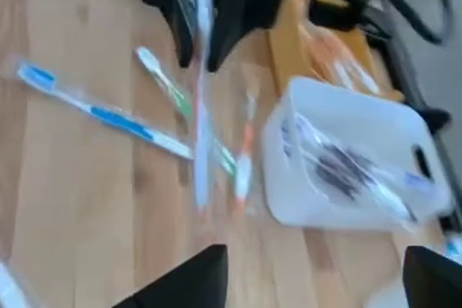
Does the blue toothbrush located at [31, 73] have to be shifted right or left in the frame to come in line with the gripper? Right.
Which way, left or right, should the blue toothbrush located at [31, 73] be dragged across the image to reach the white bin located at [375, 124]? Right.
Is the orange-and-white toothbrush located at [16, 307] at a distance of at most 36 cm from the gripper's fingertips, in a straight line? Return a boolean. True
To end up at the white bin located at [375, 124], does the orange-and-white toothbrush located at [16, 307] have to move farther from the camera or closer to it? Farther.
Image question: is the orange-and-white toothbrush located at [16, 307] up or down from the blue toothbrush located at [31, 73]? Down.
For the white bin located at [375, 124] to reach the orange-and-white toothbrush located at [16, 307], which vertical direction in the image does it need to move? Down.
